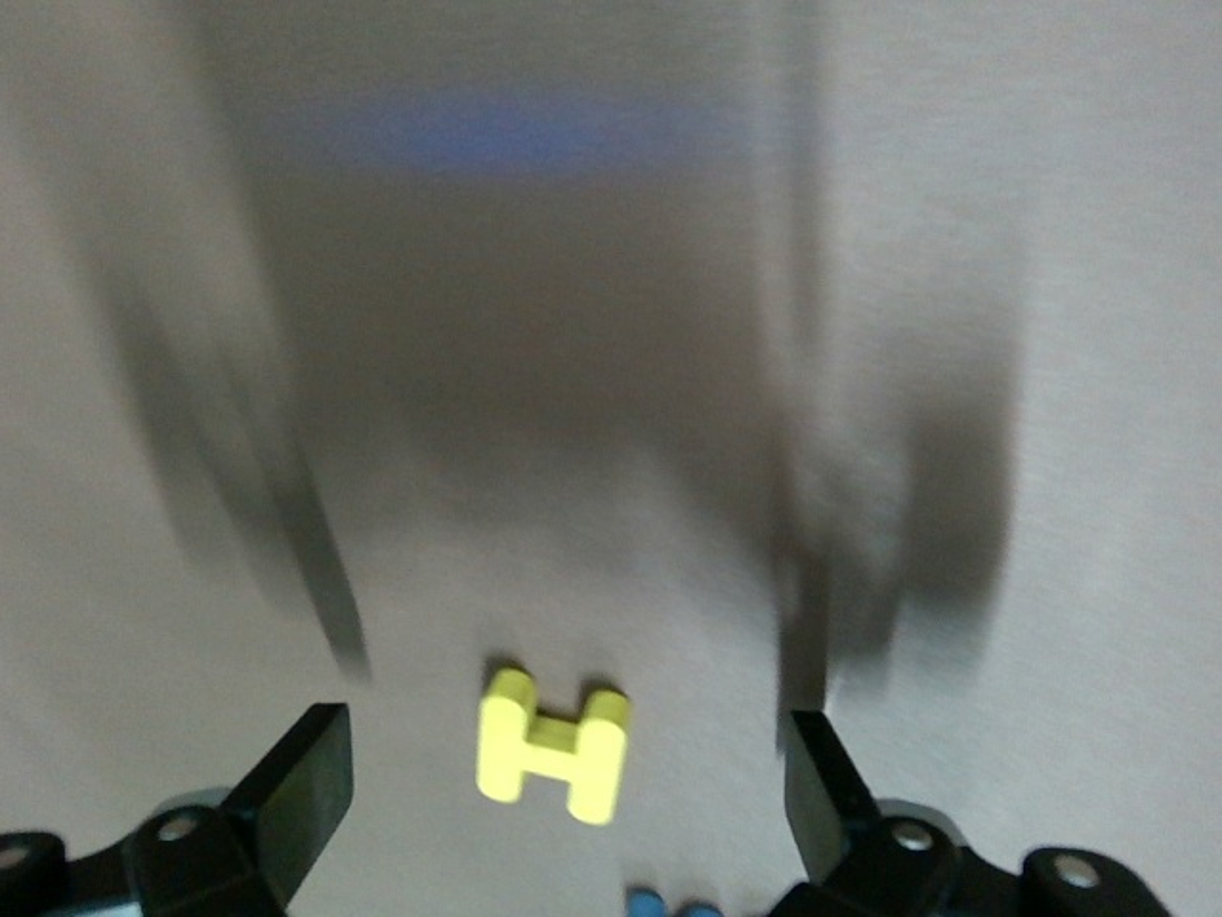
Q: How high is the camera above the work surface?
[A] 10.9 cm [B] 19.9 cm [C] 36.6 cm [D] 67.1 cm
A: A
